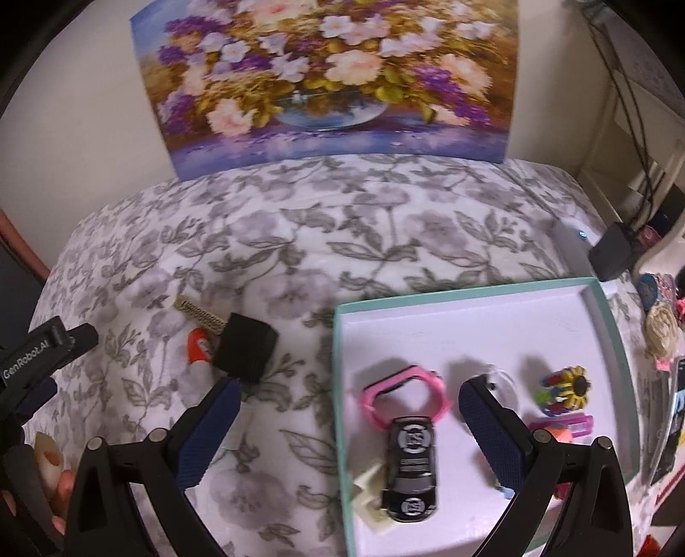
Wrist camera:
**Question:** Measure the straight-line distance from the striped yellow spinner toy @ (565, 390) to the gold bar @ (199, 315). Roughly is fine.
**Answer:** roughly 33 centimeters

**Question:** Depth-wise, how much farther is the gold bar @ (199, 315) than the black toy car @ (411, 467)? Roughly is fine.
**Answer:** 10 centimeters farther.

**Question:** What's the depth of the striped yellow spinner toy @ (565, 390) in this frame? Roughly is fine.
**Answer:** I'd say 14 centimeters.

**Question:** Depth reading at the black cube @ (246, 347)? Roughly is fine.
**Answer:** The depth is 20 centimeters.

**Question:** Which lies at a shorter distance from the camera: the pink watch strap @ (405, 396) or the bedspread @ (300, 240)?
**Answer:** The pink watch strap, by the look of it.

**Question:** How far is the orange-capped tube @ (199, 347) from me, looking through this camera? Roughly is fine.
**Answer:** It's about 20 centimeters away.

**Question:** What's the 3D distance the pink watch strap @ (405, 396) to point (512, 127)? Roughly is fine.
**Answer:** About 48 centimeters apart.

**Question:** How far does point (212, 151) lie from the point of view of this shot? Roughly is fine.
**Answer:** About 36 centimeters.

